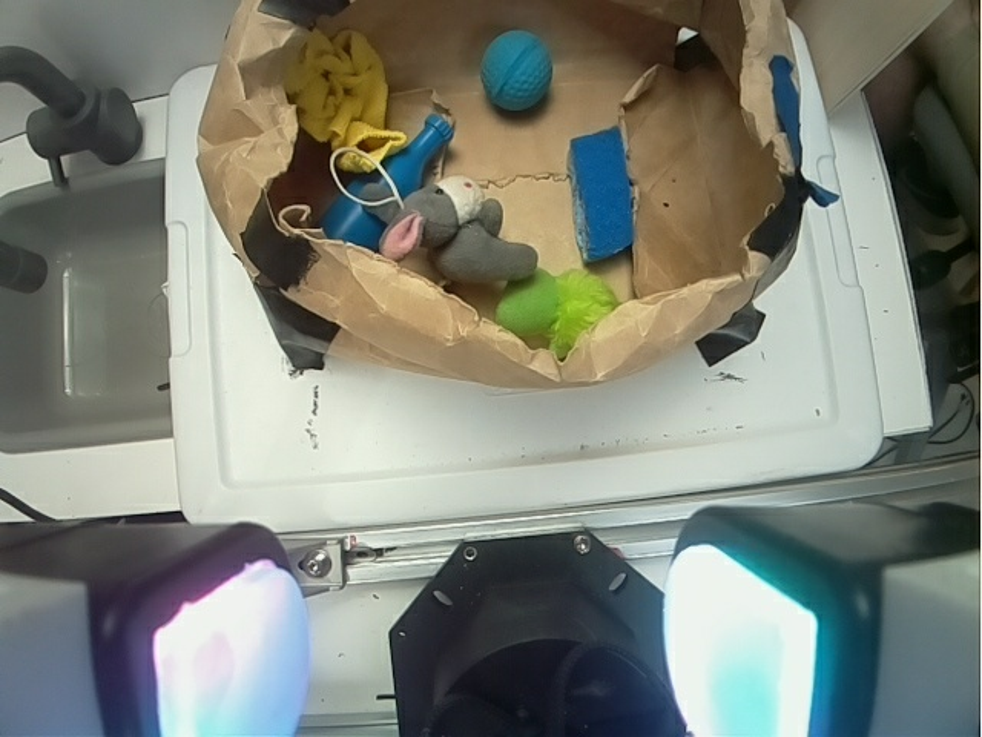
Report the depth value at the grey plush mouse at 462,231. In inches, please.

9.0 in

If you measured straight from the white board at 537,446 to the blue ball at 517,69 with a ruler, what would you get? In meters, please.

0.200 m

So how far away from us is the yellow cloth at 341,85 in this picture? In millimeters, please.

255 mm

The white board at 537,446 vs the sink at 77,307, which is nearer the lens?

The white board

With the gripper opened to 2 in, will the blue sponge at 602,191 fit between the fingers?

Yes

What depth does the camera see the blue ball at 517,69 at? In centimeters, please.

26.0 cm

